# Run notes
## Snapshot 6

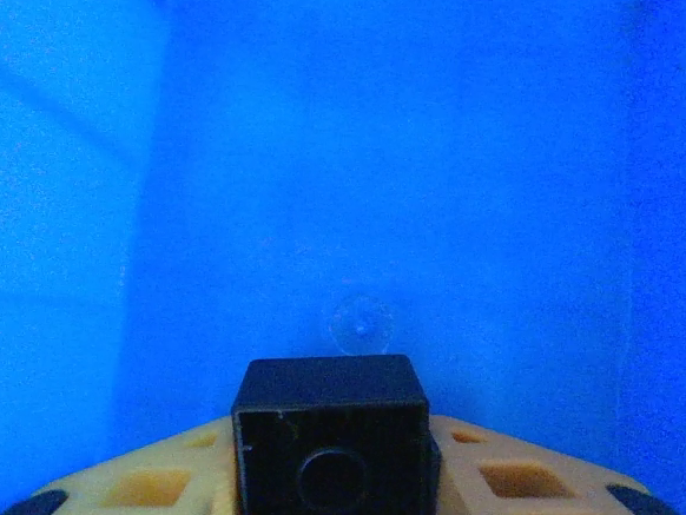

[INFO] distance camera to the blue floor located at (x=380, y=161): 12.4cm
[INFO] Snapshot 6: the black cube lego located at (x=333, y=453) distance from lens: 7.5cm
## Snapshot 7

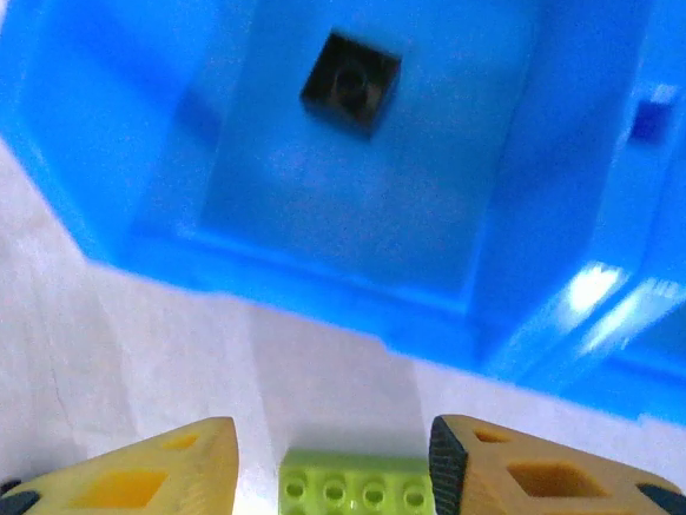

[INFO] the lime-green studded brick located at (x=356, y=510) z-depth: 18.5cm
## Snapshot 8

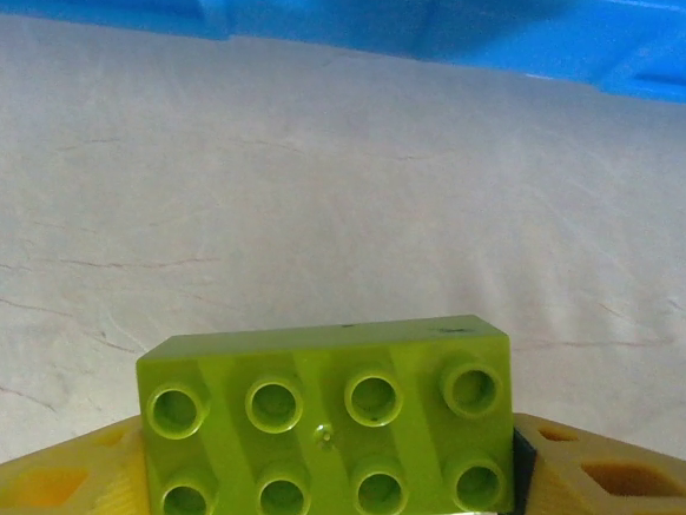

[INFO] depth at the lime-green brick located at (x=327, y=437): 7.6cm
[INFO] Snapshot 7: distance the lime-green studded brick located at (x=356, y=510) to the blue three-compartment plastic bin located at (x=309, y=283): 9.9cm
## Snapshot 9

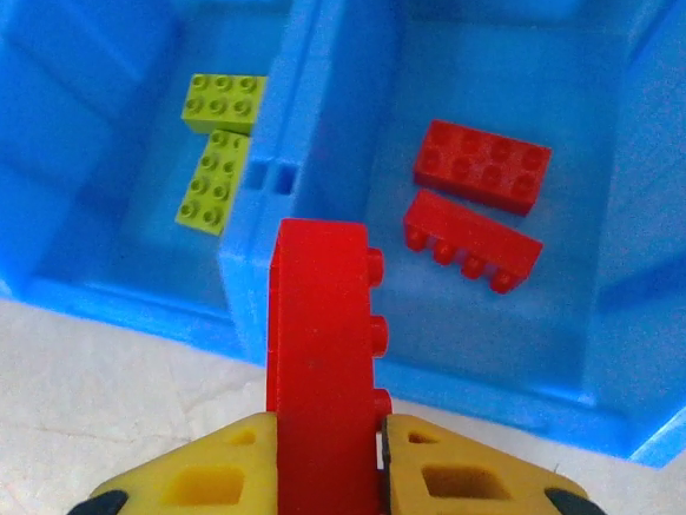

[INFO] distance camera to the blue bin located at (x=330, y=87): 17.4cm
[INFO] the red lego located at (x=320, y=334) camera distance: 9.1cm
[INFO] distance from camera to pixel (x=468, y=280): 24.9cm
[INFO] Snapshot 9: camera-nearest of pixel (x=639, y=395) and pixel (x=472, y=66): pixel (x=639, y=395)
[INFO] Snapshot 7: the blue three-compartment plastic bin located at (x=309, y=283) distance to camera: 15.9cm
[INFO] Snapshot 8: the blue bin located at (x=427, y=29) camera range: 10.6cm
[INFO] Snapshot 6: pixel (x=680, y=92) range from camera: 11.0cm
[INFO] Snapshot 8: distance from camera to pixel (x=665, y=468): 6.9cm
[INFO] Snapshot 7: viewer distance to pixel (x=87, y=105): 12.9cm
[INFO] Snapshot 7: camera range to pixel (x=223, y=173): 21.5cm
